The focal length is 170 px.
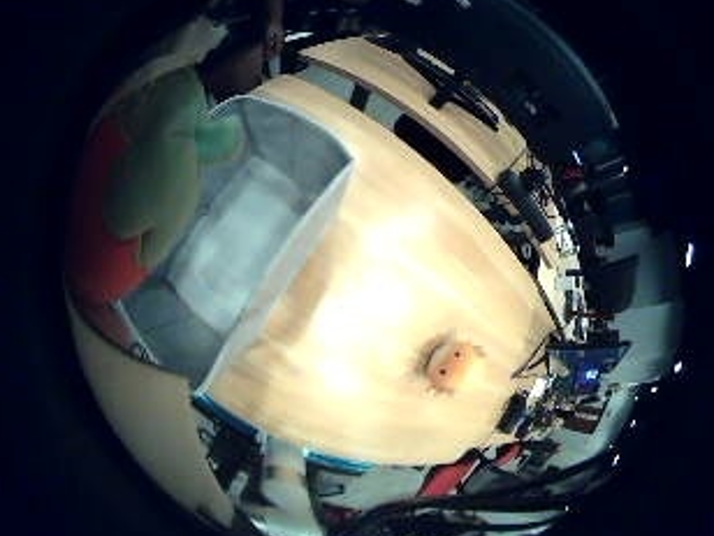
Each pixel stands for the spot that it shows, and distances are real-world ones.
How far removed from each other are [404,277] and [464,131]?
0.491 meters

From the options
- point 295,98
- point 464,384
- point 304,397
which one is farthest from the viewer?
point 295,98

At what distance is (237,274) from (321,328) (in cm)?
17.7

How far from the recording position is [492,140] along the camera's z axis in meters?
0.404

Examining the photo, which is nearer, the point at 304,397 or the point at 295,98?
the point at 304,397

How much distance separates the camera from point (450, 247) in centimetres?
39.0

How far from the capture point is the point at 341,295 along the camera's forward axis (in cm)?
32.8

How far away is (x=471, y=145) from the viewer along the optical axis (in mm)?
367

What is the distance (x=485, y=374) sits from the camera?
1.288 feet

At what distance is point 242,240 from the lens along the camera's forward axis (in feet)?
0.944

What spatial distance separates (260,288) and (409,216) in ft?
1.068

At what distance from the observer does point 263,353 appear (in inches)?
11.43

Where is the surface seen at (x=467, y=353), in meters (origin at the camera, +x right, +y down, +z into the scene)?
(0.201, 0.169, 0.275)

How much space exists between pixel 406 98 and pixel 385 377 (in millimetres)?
697

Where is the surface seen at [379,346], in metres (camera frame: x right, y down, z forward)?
(0.041, 0.158, 0.335)

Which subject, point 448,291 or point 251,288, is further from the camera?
point 448,291

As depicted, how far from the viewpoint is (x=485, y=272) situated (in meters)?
0.412

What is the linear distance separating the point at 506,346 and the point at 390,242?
521 mm

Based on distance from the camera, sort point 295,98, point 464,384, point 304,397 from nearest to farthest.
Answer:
point 464,384, point 304,397, point 295,98

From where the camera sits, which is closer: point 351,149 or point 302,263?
point 302,263

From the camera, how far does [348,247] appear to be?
1.106 ft

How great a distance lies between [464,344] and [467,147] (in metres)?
0.510

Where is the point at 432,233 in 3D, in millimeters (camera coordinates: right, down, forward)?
(176, -79, 381)
